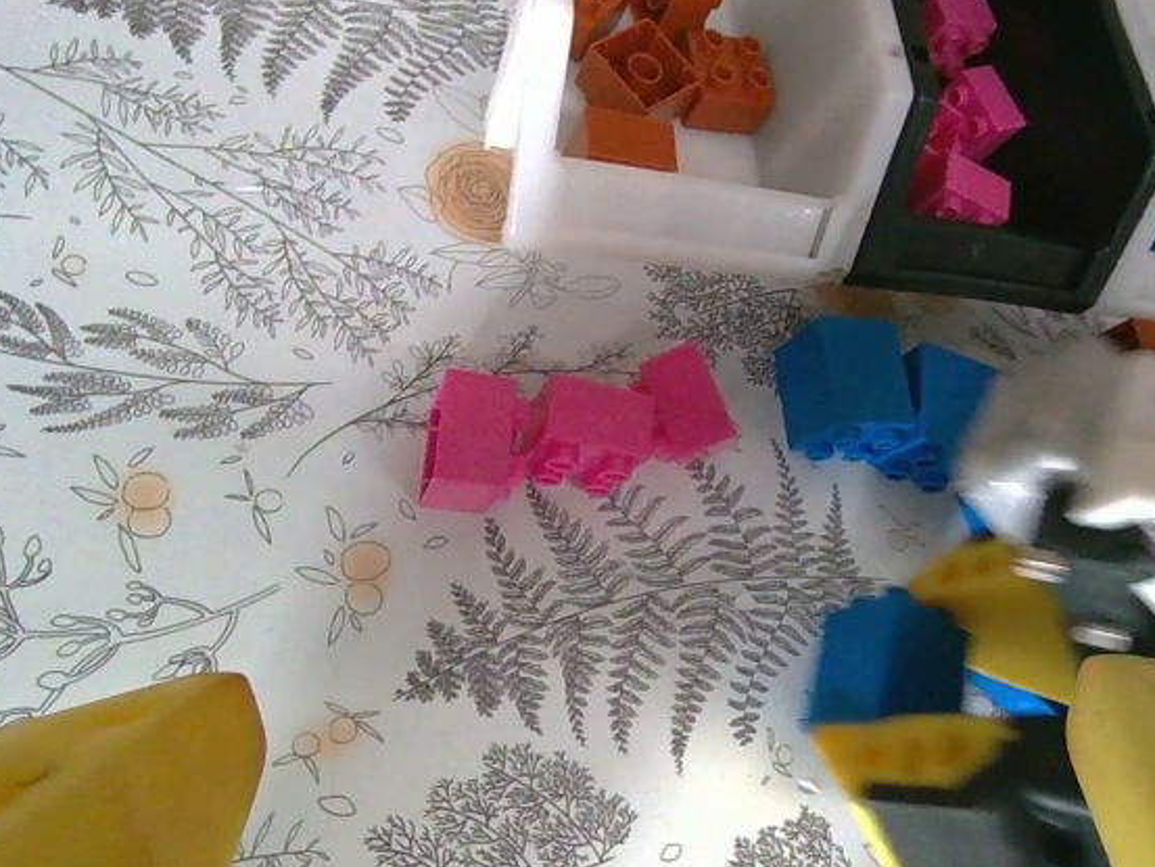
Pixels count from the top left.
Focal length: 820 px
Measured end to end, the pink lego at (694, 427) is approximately 1.3 inches.
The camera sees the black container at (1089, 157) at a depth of 12.7 inches.
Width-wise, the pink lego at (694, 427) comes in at 0.8 inches.
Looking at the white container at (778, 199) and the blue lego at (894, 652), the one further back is the white container.
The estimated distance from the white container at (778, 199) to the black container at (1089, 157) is 5.9 inches.
